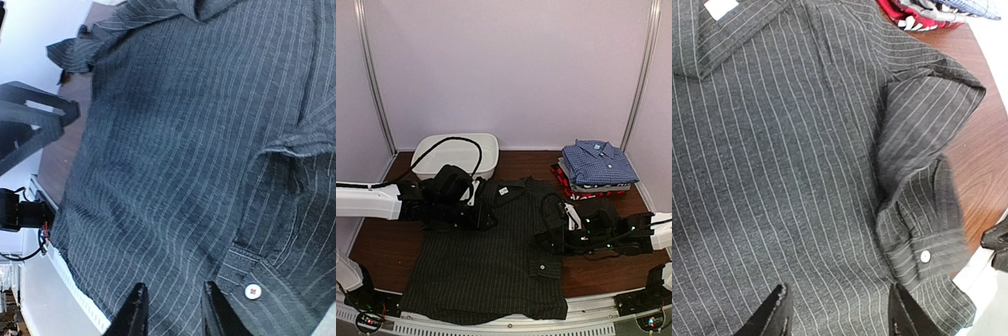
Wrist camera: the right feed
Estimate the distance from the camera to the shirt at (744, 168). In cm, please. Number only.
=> 19.3
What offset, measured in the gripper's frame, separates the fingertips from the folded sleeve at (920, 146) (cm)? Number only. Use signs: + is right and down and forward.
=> +7.9, -1.0, +15.8
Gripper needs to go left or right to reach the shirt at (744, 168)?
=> left
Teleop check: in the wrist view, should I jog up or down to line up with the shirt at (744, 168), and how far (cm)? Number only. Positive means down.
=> -0.7
